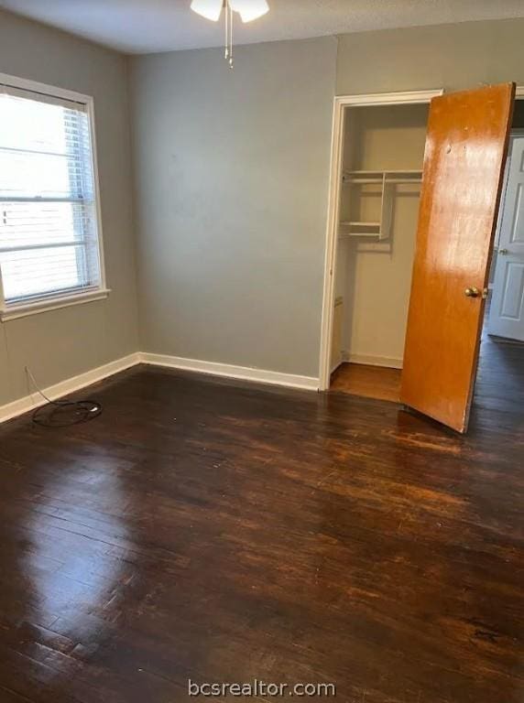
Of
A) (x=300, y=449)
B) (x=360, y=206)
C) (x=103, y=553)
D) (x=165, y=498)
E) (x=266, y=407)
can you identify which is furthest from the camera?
(x=360, y=206)

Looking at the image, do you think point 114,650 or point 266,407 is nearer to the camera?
point 114,650

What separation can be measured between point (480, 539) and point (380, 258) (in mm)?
2892

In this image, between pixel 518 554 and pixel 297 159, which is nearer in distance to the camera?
pixel 518 554

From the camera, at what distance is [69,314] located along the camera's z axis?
3.96 m

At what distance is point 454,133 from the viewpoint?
10.4ft

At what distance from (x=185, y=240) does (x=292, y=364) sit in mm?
1410

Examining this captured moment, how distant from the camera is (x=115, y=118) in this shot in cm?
418

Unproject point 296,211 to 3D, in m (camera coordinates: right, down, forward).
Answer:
(0.27, -1.08, 3.93)

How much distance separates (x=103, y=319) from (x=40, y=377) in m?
0.80

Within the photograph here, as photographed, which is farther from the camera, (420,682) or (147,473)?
(147,473)

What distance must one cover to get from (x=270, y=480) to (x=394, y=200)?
2.88 meters

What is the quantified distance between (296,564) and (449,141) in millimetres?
2668

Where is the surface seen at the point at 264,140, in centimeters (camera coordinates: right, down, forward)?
(2, -161, 390)

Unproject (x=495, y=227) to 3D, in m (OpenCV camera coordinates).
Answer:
(1.37, -0.73, 2.98)

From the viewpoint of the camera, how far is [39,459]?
3.01 m

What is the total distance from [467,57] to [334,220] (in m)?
1.31

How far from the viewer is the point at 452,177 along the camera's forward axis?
3215 mm

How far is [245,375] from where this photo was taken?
4445mm

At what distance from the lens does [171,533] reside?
2.34m

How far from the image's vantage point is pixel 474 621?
187 cm

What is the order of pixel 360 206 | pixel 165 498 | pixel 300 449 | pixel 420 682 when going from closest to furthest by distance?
pixel 420 682 < pixel 165 498 < pixel 300 449 < pixel 360 206

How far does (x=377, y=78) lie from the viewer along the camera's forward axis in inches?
137
